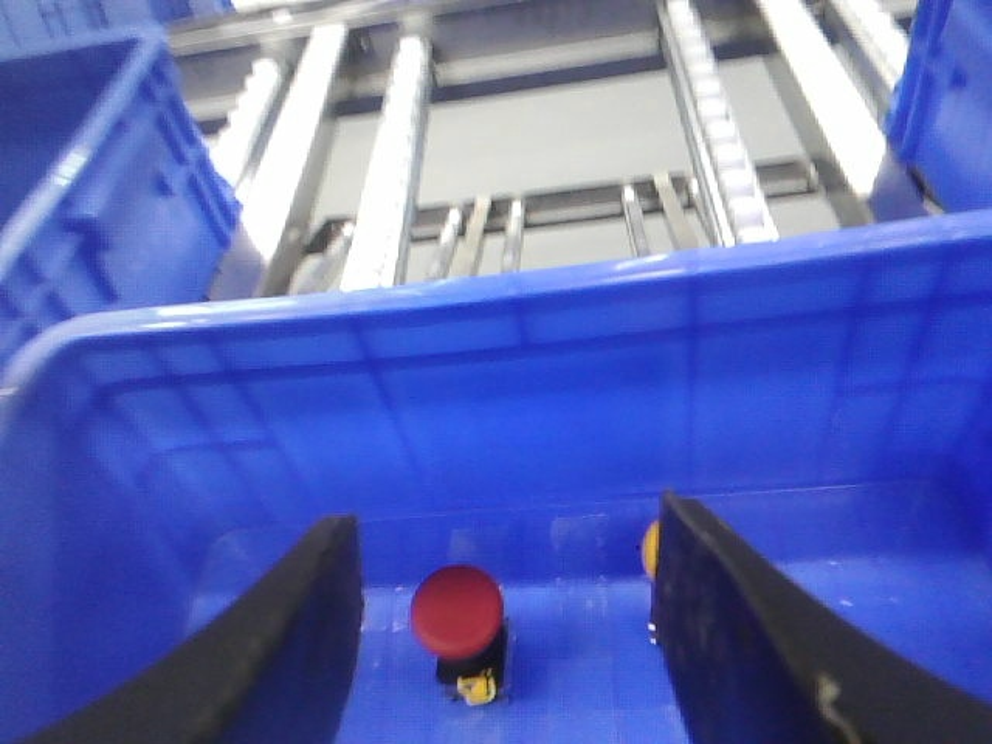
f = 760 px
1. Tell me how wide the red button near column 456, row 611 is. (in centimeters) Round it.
~4 centimeters
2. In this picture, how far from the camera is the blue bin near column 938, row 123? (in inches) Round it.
~20 inches
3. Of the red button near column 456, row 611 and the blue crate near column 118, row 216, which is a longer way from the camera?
The blue crate
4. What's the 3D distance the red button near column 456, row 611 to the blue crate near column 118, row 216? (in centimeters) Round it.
~33 centimeters
